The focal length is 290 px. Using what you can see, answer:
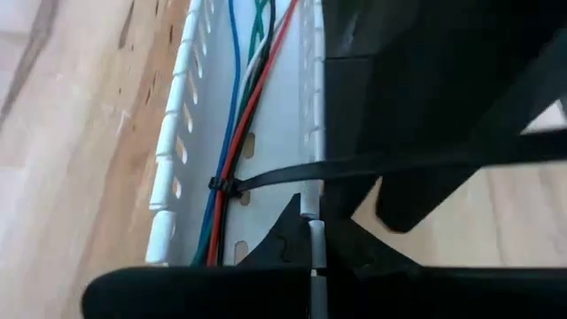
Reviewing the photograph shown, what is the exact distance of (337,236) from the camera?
7.5cm

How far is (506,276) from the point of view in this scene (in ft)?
0.116

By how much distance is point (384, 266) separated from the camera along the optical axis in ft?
0.192

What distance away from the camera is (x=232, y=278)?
1.37 inches

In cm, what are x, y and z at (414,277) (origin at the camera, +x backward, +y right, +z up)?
(-3.8, 1.7, -1.5)

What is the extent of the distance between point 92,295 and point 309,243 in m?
0.046

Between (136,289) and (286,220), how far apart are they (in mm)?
54

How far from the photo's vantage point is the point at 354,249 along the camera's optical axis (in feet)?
0.219

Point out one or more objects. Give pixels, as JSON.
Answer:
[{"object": "white slotted cable duct", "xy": [182, 133]}, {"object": "cables", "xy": [232, 133]}, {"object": "dark ziptie", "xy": [355, 167]}]

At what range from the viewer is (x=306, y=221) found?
0.084m

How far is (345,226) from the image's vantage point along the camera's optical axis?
81 millimetres

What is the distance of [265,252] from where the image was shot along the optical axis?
0.065 m

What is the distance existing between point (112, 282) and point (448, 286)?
41mm

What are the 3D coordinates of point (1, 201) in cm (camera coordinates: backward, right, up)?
(-12.8, -12.8, -1.7)
